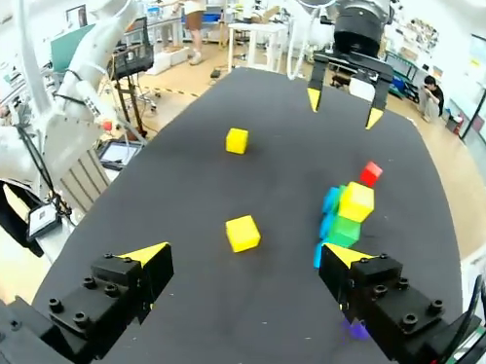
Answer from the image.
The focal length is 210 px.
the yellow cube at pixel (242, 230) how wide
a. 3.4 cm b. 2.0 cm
a
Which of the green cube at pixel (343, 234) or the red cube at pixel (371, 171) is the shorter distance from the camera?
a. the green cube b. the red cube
a
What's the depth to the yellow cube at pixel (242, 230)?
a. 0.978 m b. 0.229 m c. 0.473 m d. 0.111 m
b
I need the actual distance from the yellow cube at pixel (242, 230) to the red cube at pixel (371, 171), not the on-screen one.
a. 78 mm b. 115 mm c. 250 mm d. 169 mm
c
